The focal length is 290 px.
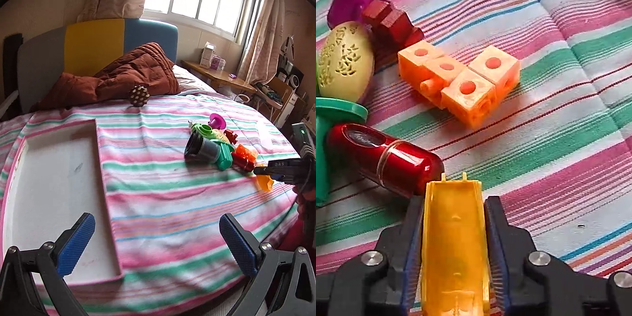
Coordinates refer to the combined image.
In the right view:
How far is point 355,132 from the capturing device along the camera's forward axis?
14.4cm

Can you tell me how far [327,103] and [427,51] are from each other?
6.5cm

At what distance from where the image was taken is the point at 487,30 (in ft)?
0.553

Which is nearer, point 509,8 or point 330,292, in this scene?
point 330,292

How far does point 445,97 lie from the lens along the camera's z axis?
140 mm

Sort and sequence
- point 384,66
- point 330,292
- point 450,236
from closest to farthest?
point 330,292 < point 450,236 < point 384,66

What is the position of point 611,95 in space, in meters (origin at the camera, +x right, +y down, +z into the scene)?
(0.076, -0.032, 0.139)

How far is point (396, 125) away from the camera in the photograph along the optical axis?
0.164m

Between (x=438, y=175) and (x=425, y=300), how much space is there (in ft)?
0.195

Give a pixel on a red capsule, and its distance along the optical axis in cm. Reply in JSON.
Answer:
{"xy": [387, 159], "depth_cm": 13.1}

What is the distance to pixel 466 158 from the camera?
0.148 meters

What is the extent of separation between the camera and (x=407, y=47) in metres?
0.151

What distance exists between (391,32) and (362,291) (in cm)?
14.5

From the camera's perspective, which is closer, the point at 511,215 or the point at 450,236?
the point at 450,236

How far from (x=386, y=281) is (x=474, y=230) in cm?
4.2

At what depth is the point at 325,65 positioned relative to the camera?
16.1cm

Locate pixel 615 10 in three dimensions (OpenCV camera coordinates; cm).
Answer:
(9.7, -9.5, 15.4)

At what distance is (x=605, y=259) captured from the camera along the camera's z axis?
0.118 meters
